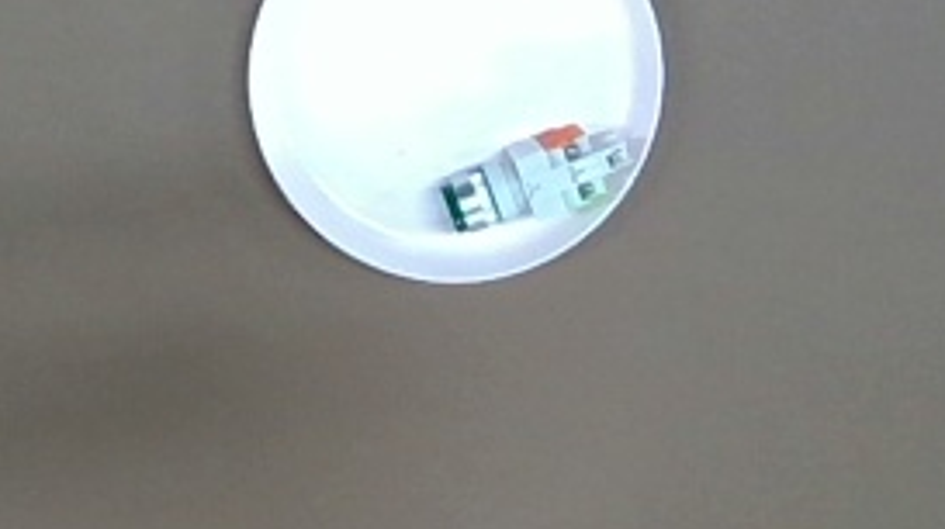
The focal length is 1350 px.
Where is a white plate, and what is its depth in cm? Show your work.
Position in the image: (455, 19)
Edge pixels: (250, 77), (662, 77)
Apparent size = 662 − 250 = 412 px
Actual size ≈ 18.6 cm
Distance from the camera = focal length × actual size ÷ apparent size = 1350 × 18.6 ÷ 412 = 60.9 cm
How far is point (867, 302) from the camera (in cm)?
62.9
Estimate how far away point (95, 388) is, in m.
0.635
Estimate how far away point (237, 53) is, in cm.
61.7
